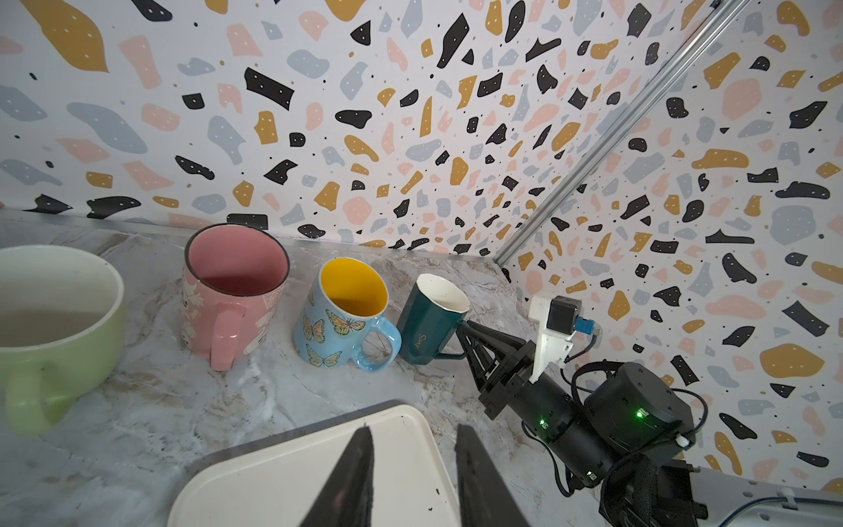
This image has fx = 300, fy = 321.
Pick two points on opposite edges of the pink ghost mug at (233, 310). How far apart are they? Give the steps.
Physical size ≈ 13.2 cm
Edges: (231, 366), (238, 224)
Apparent size = √((238 − 231)² + (366 − 224)²) = 142 px
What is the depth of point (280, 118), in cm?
37.9
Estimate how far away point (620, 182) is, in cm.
68.2
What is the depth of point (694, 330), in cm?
58.8
